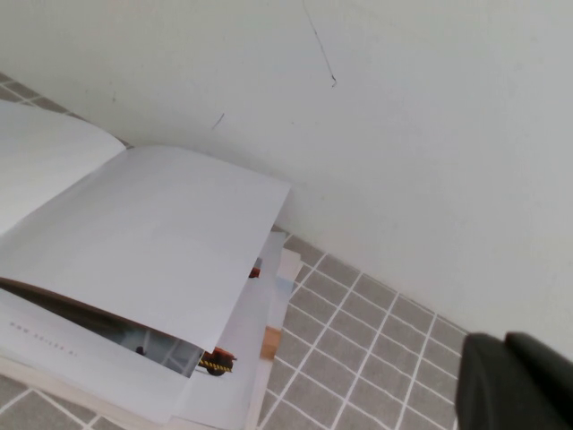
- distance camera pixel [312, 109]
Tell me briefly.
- The distance from the camera to pixel [312, 109] is 53.1 cm.
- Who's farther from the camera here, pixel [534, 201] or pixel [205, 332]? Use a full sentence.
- Comparing pixel [534, 201] with pixel [205, 332], the object at greater depth is pixel [534, 201].
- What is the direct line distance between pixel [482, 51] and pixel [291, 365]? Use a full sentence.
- Measured point to point, pixel [482, 51] and pixel [291, 365] are 29.6 cm apart.
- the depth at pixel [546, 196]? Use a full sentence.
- The distance from the camera to pixel [546, 196] comes out to 46.4 cm.
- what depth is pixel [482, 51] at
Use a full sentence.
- From the viewpoint of this photo, pixel [482, 51] is 44.3 cm away.
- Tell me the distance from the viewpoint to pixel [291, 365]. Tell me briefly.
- Pixel [291, 365] lies at roughly 43.5 cm from the camera.
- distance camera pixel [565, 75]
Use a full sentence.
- In this image, the depth of pixel [565, 75] is roughly 42.0 cm.
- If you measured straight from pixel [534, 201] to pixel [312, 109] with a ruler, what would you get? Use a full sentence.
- Measured point to point, pixel [534, 201] and pixel [312, 109] are 21.7 cm apart.
